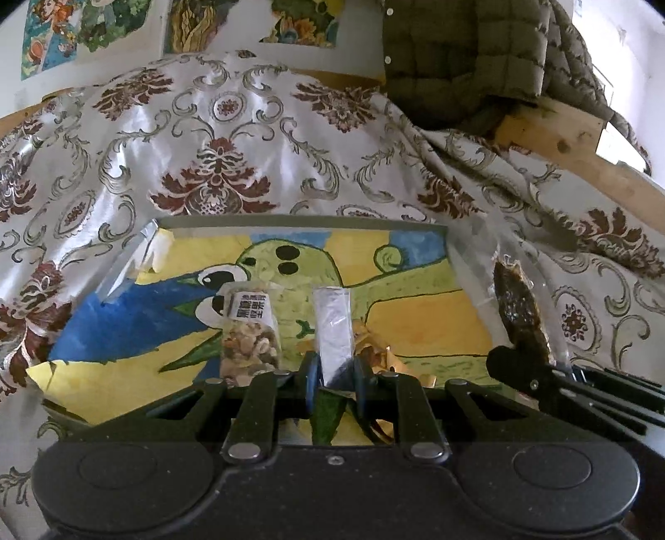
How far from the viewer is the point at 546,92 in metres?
0.441

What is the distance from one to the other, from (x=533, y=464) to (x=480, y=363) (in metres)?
0.200

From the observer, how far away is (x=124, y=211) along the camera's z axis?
0.312 m

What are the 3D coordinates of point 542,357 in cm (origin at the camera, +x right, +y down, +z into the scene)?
(10.5, 3.6, 13.0)

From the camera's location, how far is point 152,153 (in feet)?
1.144

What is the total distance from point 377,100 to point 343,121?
254mm

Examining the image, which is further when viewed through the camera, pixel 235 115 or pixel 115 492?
pixel 235 115

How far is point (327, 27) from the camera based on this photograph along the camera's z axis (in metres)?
0.707

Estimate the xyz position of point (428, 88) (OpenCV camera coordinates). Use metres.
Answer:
(0.203, -0.441, 0.567)

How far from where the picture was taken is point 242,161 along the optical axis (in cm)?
40.0

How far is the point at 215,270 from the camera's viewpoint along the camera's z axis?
0.956 ft

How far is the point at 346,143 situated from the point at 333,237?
0.216 meters

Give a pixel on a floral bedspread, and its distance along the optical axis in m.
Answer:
(215, 137), 0.397 m

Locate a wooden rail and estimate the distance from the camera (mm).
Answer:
(568,137), 391 mm

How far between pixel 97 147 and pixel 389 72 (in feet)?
2.150

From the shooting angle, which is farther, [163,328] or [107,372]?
[163,328]

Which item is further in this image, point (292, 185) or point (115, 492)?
point (292, 185)

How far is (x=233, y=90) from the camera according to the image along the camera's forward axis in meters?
0.437

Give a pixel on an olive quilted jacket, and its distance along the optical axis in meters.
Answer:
(457,62), 0.504 meters

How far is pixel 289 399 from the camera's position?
0.094 meters
